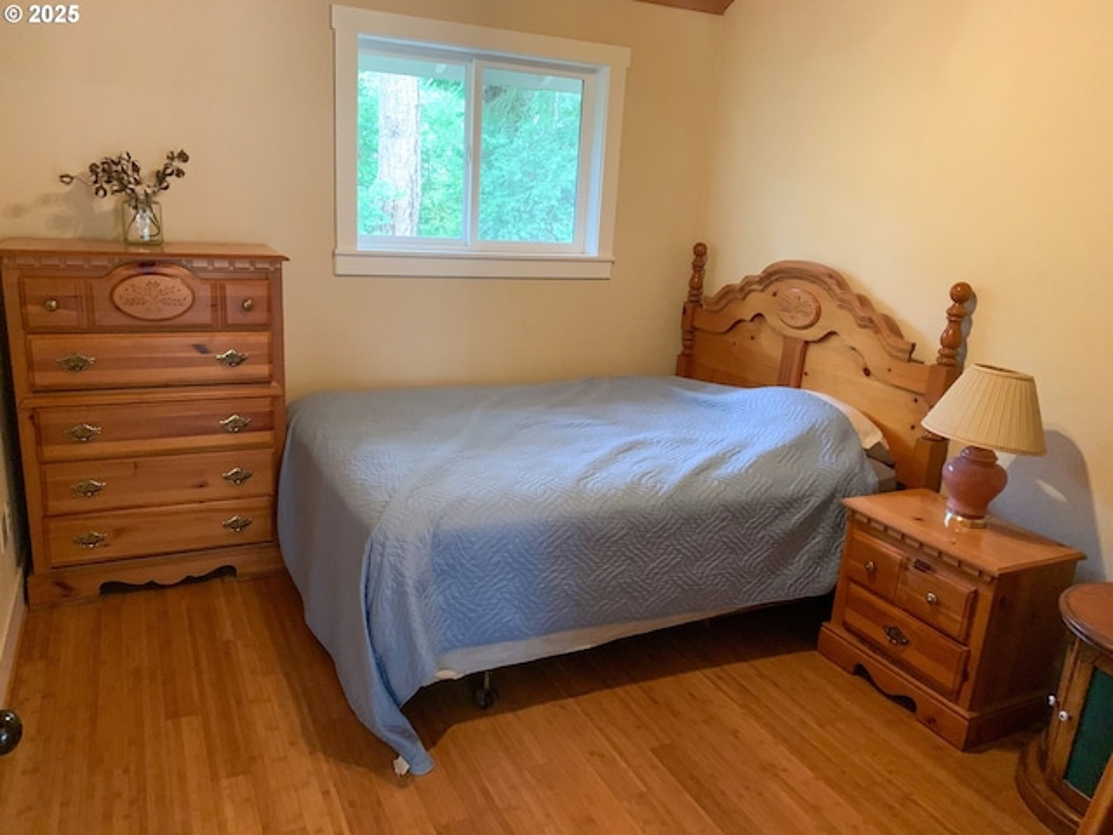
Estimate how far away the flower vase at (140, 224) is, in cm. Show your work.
Edge pixels: (142, 201), (142, 245)
True size ≈ 15.1 cm
Apparent size = 245 - 201 = 44 px
Focal length ≈ 820 px
Distance from the camera = focal length * true size / apparent size = 820 * 15.1 / 44 = 281.4 cm
